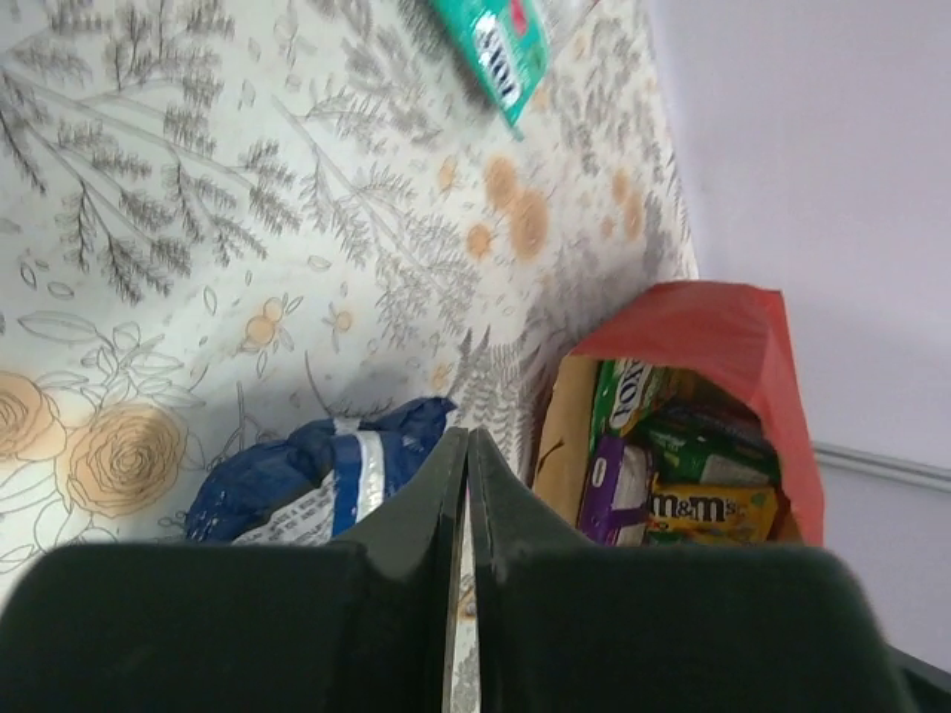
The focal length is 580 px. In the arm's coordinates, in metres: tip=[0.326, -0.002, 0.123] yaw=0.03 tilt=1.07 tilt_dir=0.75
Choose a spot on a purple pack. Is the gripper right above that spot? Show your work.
Purple pack: at (609, 484)
Spot straight below the gripper: (217, 368)
Offset right in the image: about 0.312 m
Offset up in the image: about -0.163 m
Image right, in the arm's axes = (cos(yaw), sin(yaw)) = (cos(0.03), sin(0.03)) = (1.000, 0.030)
Image up, in the arm's axes = (-sin(yaw), cos(yaw)) = (-0.030, 1.000)
Move = offset right * image right + offset up * image up = 0.312 * (1.000, 0.030) + (-0.163) * (-0.030, 1.000) = (0.317, -0.154) m
Target = tip + move = (0.326, -0.002) + (0.317, -0.154) = (0.643, -0.156) m
Distance to move = sqrt(0.317^2 + (-0.154)^2) = 0.352 m
Lined up (within 0.02 m)? 0.352 >= 0.02, so no
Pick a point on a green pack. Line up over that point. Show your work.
Green pack: at (635, 392)
Spot straight below the gripper: (217, 368)
Offset right in the image: about 0.362 m
Offset up in the image: about -0.096 m
Image right, in the arm's axes = (cos(yaw), sin(yaw)) = (cos(0.03), sin(0.03)) = (1.000, 0.030)
Image up, in the arm's axes = (-sin(yaw), cos(yaw)) = (-0.030, 1.000)
Move = offset right * image right + offset up * image up = 0.362 * (1.000, 0.030) + (-0.096) * (-0.030, 1.000) = (0.365, -0.085) m
Target = tip + move = (0.326, -0.002) + (0.365, -0.085) = (0.691, -0.087) m
Distance to move = sqrt(0.365^2 + (-0.085)^2) = 0.375 m
Already lined up (within 0.02 m)? 0.375 >= 0.02, so no
